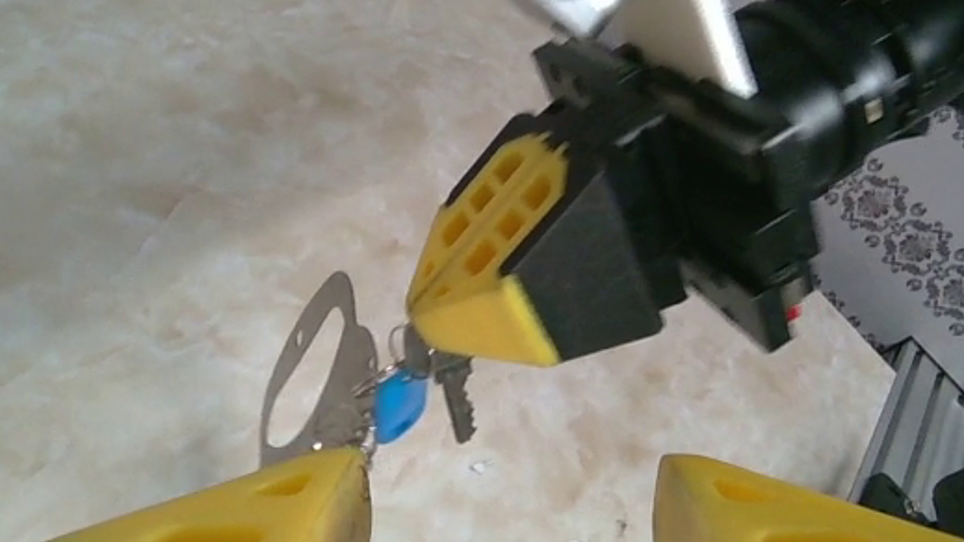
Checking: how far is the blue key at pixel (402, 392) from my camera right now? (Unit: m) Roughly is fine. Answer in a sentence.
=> The range from the camera to the blue key at pixel (402, 392) is 0.22 metres.
